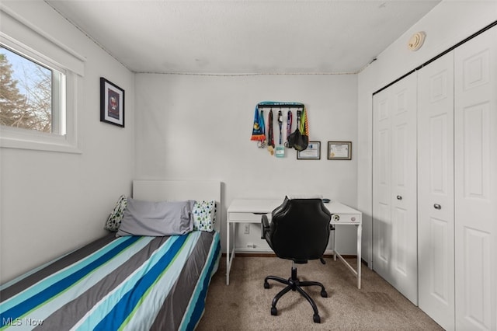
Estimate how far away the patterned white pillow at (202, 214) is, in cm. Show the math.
Endpoints: (204, 200), (204, 231)
Real size ≈ 36.2 cm
Apparent size = 231 - 200 = 31 px
Focal length ≈ 200 px
Distance from the camera = focal length × real size / apparent size = 200 × 36.2 / 31 = 233.5 cm
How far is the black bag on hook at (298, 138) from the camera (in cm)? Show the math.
Endpoints: (298, 128), (298, 151)
Real size ≈ 30.6 cm
Apparent size = 151 - 128 = 23 px
Distance from the camera = focal length × real size / apparent size = 200 × 30.6 / 23 = 266.1 cm
